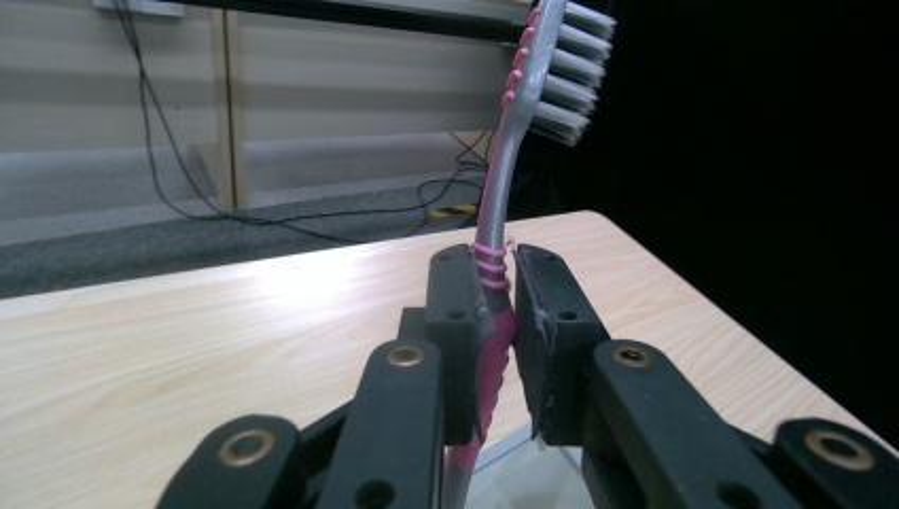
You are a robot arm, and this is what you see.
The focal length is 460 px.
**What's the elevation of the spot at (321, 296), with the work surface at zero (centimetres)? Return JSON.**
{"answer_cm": 0.0}

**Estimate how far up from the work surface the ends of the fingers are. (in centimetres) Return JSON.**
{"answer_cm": 21.5}

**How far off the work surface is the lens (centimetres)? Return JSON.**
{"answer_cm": 28.6}

